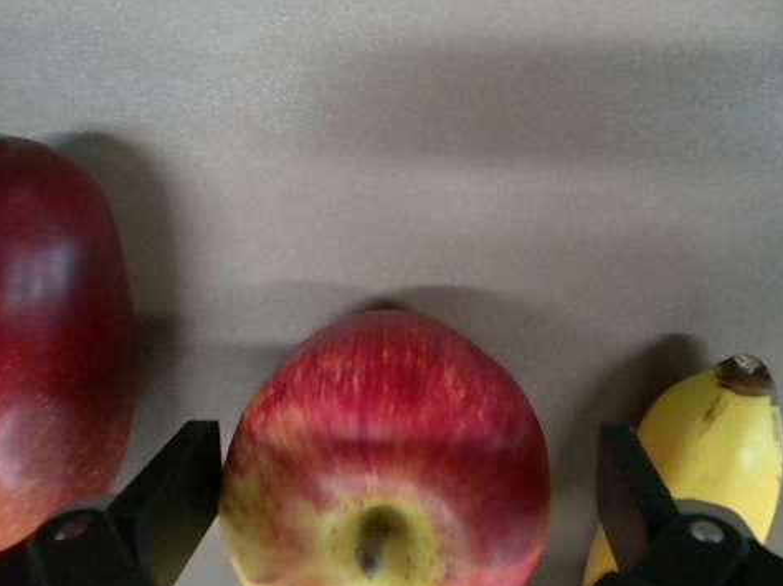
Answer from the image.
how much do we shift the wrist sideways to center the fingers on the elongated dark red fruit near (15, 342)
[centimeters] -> Left: 8.1 centimeters.
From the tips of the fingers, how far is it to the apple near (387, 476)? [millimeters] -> 41 millimeters.
